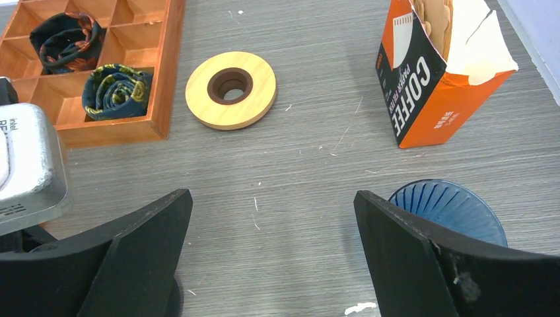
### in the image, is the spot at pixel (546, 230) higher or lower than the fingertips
lower

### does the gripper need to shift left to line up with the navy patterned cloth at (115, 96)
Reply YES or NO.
YES

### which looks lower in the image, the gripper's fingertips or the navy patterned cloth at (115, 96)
the gripper's fingertips

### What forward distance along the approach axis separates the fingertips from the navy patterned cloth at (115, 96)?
~22.1 cm

